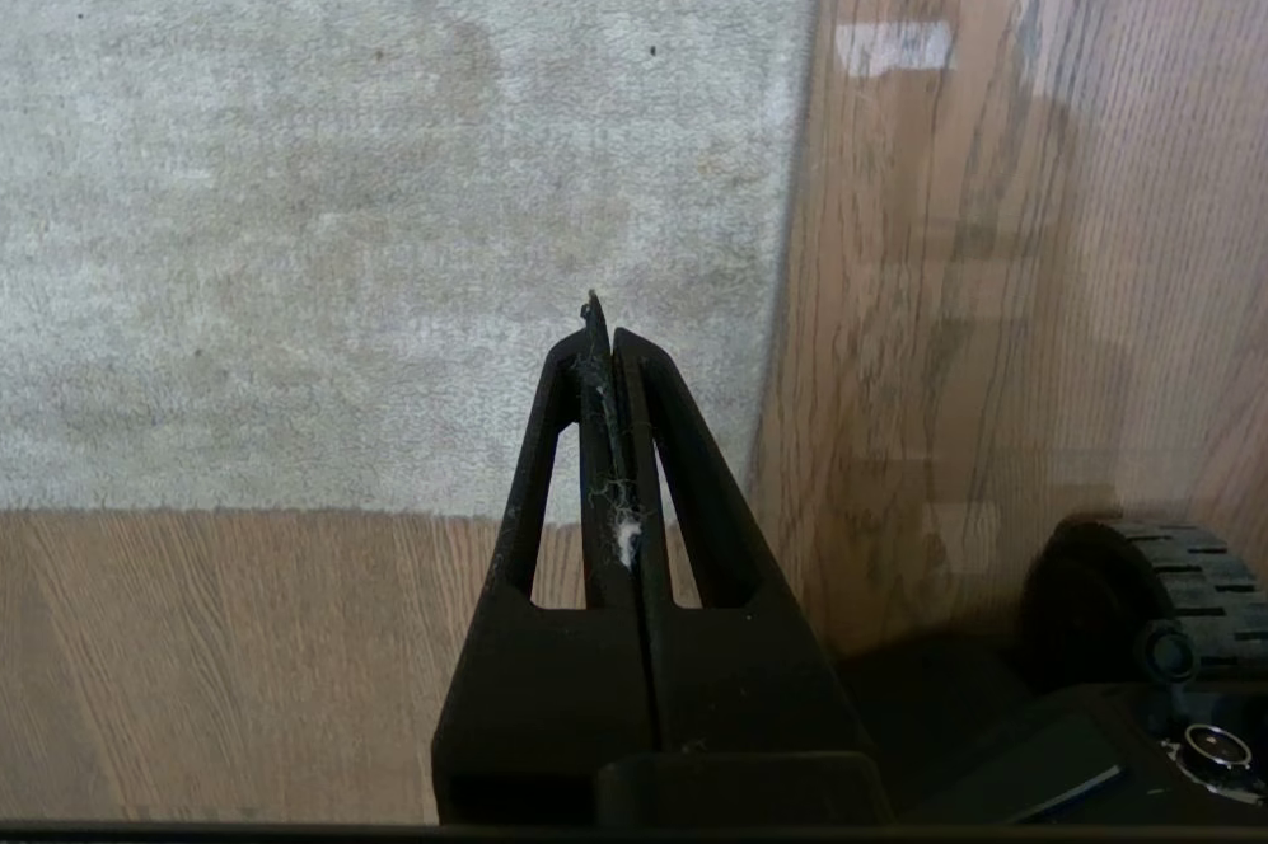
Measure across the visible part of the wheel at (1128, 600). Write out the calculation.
Real span ≈ 13.3 cm
Endpoints: (1021, 604), (1264, 595)
Apparent span = √((1264 − 1021)² + (604 − 595)²) = 243 px
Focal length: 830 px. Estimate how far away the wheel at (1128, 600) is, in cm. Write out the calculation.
Depth = focal length × real span / apparent span = 830 × 13.3 / 243 = 45.4 cm
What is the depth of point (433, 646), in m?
0.585
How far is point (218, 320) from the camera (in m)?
0.482
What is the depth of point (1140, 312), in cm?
47.1
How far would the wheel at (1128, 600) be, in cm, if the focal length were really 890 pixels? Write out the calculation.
Depth = focal length × real span / apparent span = 890 × 13.3 / 243 = 48.7 cm
